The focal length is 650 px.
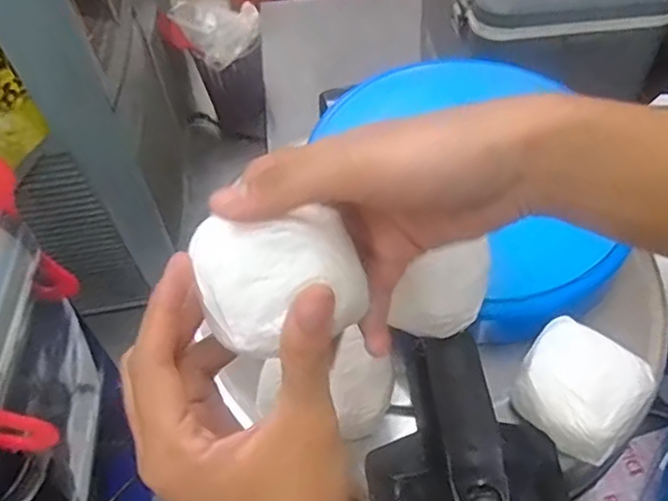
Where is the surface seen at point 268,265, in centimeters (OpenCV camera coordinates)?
(-2.8, 0.7, 28.3)

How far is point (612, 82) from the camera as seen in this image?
2.551ft

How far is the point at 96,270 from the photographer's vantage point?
0.793 m

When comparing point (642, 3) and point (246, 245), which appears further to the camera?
point (642, 3)

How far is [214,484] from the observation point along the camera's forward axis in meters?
0.278

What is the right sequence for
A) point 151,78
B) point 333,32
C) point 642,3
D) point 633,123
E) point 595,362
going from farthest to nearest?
point 333,32, point 151,78, point 642,3, point 595,362, point 633,123

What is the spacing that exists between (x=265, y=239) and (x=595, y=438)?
0.229 meters

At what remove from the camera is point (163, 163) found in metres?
0.930

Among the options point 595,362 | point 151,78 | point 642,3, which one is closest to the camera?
point 595,362

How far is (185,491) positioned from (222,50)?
3.015ft

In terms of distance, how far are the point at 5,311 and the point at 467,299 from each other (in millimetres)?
304

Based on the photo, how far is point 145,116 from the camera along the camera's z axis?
853 mm

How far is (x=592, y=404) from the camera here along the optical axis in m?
0.372

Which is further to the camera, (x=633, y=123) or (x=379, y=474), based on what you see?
(x=379, y=474)

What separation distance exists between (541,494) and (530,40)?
548 millimetres

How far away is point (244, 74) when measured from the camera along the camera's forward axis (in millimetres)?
1108

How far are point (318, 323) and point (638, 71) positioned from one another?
690 mm

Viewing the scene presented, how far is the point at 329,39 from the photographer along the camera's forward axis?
54.71 inches

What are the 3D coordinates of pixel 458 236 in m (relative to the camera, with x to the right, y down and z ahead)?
(0.061, -0.007, 0.316)

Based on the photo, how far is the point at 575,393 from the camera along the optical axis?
37.7 centimetres

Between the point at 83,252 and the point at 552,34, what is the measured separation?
0.602 meters

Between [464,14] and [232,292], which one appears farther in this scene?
[464,14]

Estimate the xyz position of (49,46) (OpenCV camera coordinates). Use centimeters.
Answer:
(-26.4, -19.0, 62.2)
